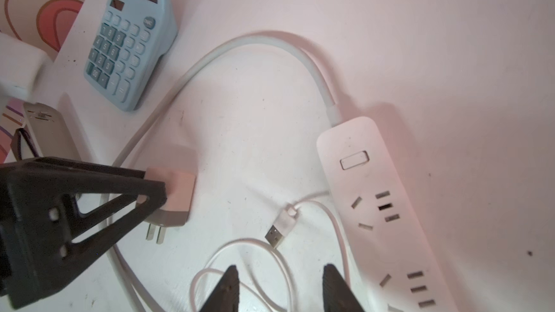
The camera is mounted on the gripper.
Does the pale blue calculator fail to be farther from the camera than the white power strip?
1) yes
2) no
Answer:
2)
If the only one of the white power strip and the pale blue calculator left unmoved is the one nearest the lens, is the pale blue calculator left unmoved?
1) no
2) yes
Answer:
1)
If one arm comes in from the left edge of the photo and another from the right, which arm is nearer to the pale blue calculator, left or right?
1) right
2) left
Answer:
2)
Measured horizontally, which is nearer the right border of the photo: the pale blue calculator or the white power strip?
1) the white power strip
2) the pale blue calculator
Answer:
1)
